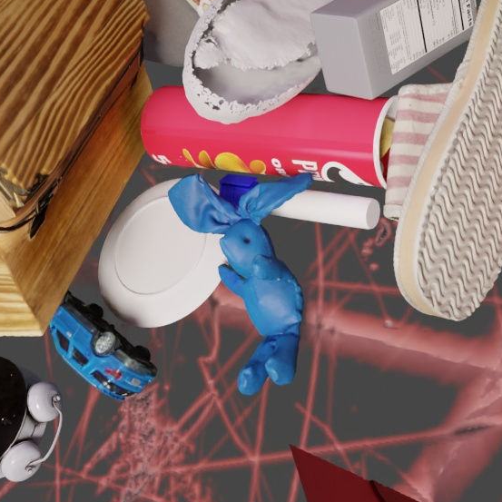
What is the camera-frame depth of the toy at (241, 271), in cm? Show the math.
Edge pixels: (255, 185), (253, 394)
Physical span across the line of sight ~ 15.1 cm
Span in pixels = sqrt((255 - 253)**2 + (394 - 185)**2) = 209 px
Focal length ~ 830 px
Depth = focal length * physical span / span in pixels = 830 * 15.1 / 209 = 60.0 cm
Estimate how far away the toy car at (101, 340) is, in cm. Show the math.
Edge pixels: (56, 311), (144, 389)
Physical span across the line of sight ~ 9.3 cm
Span in pixels = sqrt((144 - 56)**2 + (389 - 311)**2) = 118 px
Depth = focal length * physical span / span in pixels = 830 * 9.3 / 118 = 65.4 cm
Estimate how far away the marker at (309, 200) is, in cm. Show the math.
Edge pixels: (218, 187), (380, 217)
Physical span across the line of sight ~ 12.7 cm
Span in pixels = sqrt((380 - 218)**2 + (217 - 187)**2) = 165 px
Depth = focal length * physical span / span in pixels = 830 * 12.7 / 165 = 63.9 cm
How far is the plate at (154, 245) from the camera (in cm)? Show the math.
Edge pixels: (111, 311), (218, 235)
Physical span across the line of sight ~ 10.9 cm
Span in pixels = sqrt((218 - 111)**2 + (311 - 235)**2) = 131 px
Depth = focal length * physical span / span in pixels = 830 * 10.9 / 131 = 69.1 cm
